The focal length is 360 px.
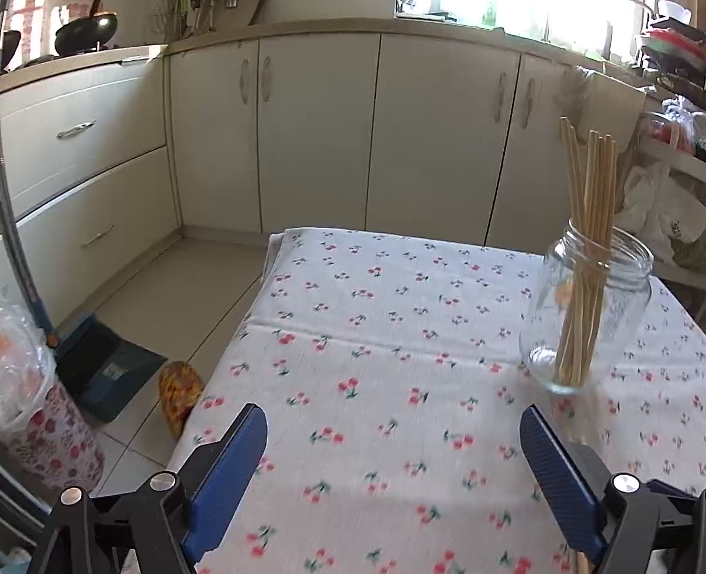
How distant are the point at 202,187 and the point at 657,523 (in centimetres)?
137.4

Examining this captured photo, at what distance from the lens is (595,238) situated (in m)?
0.202

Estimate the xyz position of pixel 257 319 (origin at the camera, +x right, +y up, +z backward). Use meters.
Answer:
(-0.079, -0.026, -0.289)

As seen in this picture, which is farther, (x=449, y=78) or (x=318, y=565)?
(x=449, y=78)

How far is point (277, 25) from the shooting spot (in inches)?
32.91

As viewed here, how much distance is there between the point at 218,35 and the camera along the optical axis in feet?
2.884

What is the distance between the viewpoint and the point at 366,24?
788 millimetres

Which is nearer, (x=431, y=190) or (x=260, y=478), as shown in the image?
(x=260, y=478)

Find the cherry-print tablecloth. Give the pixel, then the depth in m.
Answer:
[394, 376], 0.246 m

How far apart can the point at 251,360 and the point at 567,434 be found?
23.0 centimetres

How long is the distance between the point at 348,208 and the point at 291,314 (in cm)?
85.6

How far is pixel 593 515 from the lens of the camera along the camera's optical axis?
0.054m

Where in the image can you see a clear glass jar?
(593, 311)

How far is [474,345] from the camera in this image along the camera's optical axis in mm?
277

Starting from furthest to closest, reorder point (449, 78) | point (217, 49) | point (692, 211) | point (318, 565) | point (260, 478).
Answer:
point (217, 49) → point (449, 78) → point (692, 211) → point (260, 478) → point (318, 565)

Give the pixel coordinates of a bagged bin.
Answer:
(20, 387)

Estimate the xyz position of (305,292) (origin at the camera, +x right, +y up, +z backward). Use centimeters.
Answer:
(-4.3, -0.5, -32.5)

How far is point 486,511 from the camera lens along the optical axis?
0.158 m

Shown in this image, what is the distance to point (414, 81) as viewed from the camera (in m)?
0.848

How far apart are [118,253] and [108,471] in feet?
2.373
